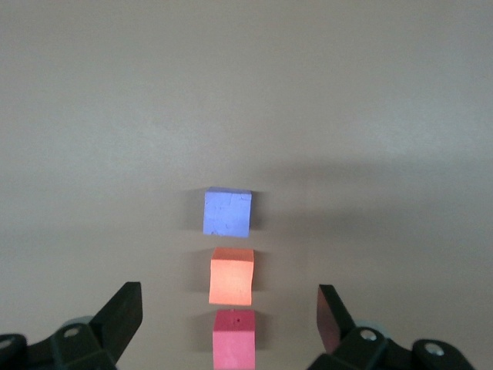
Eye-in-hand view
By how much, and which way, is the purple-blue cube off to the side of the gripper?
About 20 millimeters to the left.

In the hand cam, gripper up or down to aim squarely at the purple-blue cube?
Up from the camera's view.

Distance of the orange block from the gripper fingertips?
251 millimeters.

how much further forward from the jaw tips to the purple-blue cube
238 millimeters from the fingertips.

